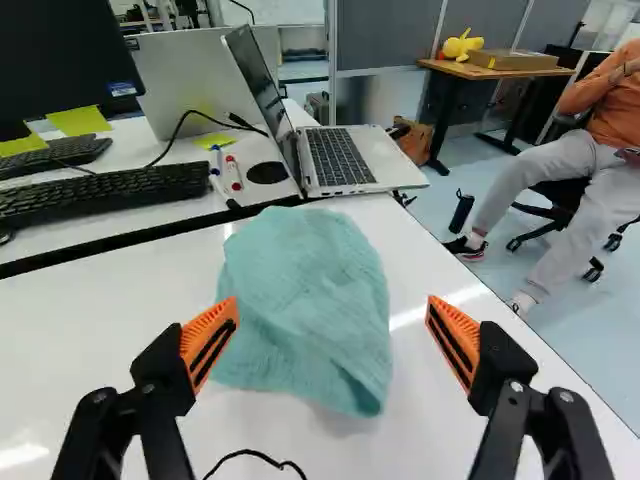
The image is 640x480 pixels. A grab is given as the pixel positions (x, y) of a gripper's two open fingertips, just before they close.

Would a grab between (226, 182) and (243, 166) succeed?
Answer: Yes

